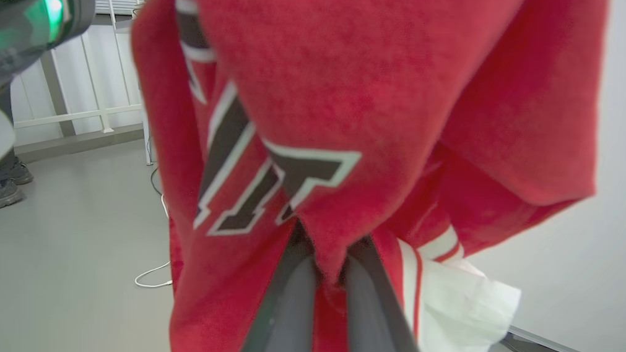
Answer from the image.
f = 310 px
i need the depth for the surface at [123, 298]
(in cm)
Relative to the camera, the surface at [123, 298] sits at a depth of 85.0 cm.

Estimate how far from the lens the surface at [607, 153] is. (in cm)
The surface at [607, 153] lies at roughly 45.1 cm from the camera.

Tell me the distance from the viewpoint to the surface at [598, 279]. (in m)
The surface at [598, 279] is at a depth of 0.505 m.

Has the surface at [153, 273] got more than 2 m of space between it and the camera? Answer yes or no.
no

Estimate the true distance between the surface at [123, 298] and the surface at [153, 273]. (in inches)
The distance of the surface at [123, 298] from the surface at [153, 273] is about 4.2 in.

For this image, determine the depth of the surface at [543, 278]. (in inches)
The surface at [543, 278] is at a depth of 22.3 in.

